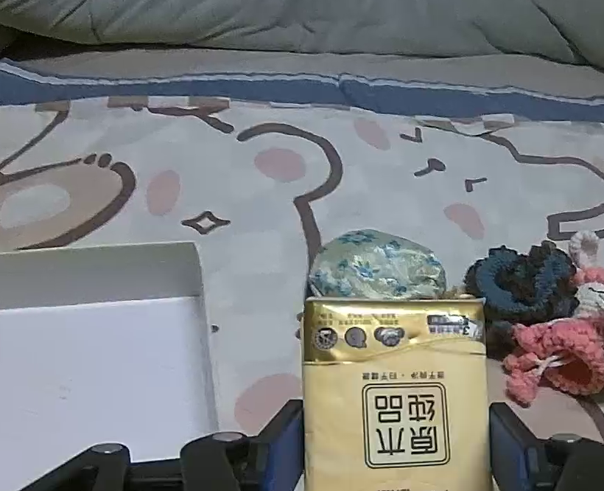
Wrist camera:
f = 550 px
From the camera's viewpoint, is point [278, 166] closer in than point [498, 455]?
no

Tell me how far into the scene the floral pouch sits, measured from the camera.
It's about 374 mm away.

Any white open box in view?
yes

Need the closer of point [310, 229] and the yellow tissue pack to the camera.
Looks like the yellow tissue pack.

